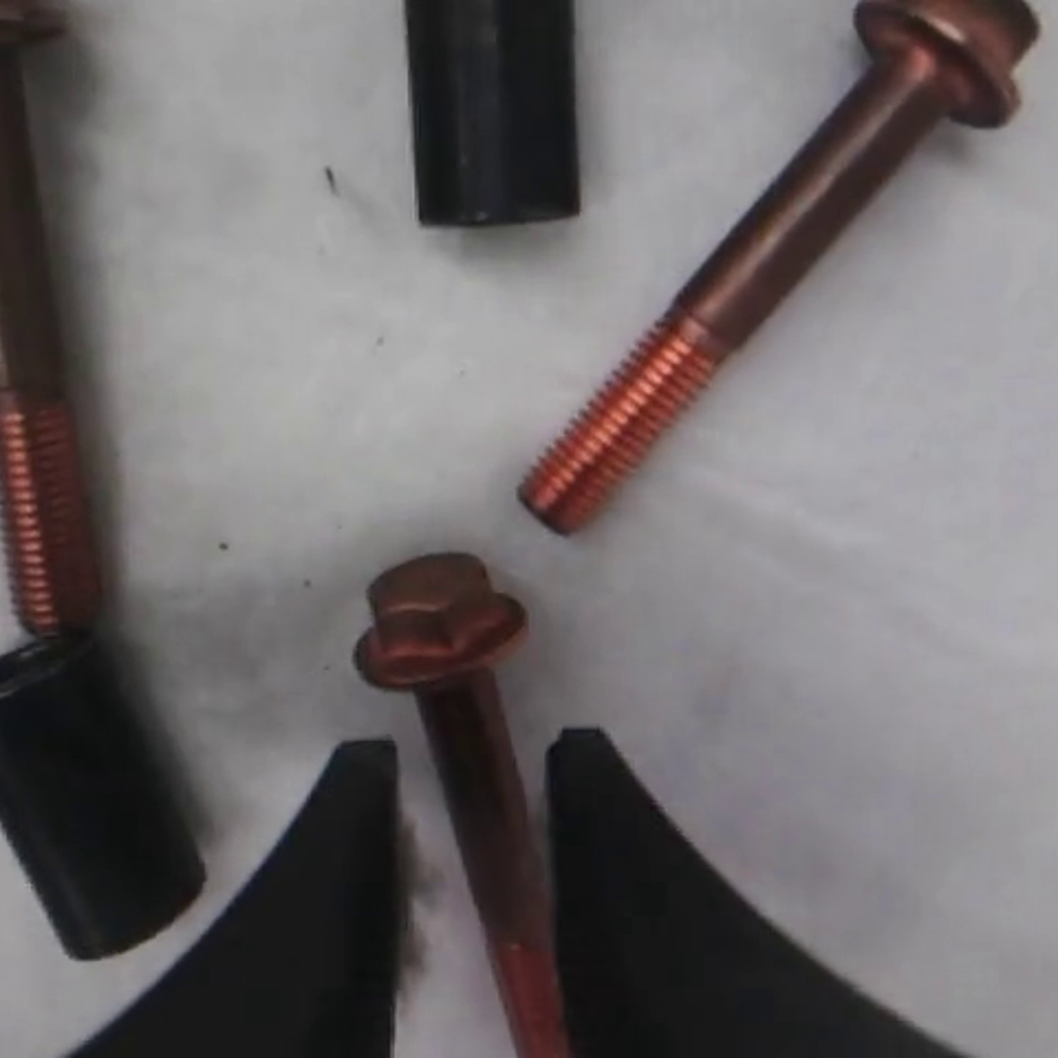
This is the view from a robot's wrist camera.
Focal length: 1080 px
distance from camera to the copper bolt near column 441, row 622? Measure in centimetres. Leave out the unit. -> 12.6
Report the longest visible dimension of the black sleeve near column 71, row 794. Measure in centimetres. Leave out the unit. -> 3.8
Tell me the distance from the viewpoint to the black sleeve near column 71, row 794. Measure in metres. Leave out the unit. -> 0.126
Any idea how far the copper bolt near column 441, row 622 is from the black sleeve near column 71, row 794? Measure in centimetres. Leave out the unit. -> 4.7
